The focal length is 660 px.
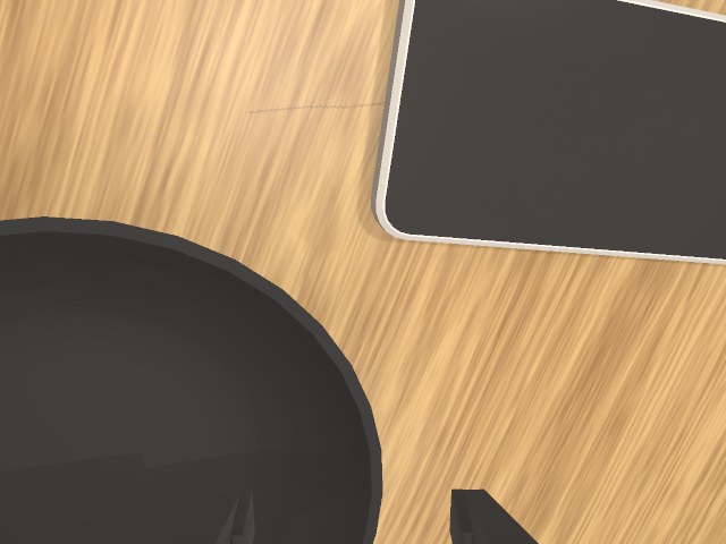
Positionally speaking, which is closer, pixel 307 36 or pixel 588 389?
pixel 307 36

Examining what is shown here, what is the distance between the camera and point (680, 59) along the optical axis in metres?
0.181

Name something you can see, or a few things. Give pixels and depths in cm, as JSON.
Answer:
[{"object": "bowl", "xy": [169, 394], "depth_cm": 17.7}, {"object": "phone", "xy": [556, 127], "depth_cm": 17.8}]

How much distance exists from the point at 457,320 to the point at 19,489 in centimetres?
12.8

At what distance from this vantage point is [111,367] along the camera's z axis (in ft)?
0.562

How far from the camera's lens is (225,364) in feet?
0.578

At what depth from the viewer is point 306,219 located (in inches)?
6.95

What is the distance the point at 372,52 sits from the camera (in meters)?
0.168

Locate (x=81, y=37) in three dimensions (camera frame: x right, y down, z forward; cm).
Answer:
(-6.4, -5.3, 15.0)

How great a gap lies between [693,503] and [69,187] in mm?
237

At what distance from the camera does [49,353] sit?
0.166m

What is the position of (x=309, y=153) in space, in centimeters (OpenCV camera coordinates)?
(-1.4, -3.1, 17.1)

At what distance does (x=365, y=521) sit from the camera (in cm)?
17.4

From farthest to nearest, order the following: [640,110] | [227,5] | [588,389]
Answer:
1. [588,389]
2. [640,110]
3. [227,5]

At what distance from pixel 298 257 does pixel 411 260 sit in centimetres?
3.2

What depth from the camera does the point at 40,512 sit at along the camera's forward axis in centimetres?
17.8

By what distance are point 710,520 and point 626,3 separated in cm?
19.3

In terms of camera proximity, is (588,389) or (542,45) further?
(588,389)
